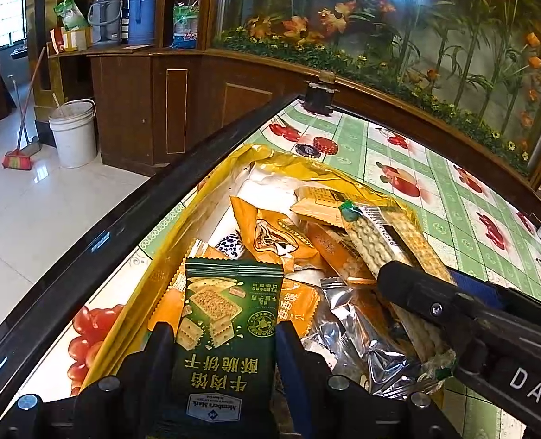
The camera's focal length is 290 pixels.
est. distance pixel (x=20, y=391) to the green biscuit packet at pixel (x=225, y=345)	13.1 cm.
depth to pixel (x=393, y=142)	54.5 cm.
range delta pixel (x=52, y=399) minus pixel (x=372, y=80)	-103.5 cm.
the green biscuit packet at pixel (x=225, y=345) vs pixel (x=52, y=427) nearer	Pixel (x=52, y=427).
